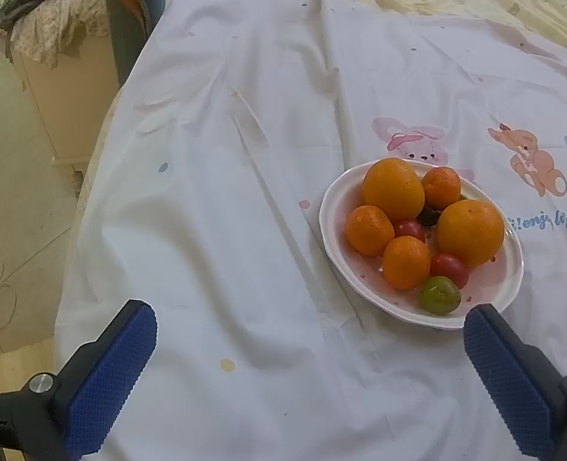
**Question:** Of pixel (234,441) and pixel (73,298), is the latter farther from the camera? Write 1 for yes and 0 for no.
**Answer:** 1

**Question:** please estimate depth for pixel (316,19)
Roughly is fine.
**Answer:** 580 millimetres

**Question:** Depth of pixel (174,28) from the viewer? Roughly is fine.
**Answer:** 424 millimetres

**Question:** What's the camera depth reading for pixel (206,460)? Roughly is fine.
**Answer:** 182 millimetres

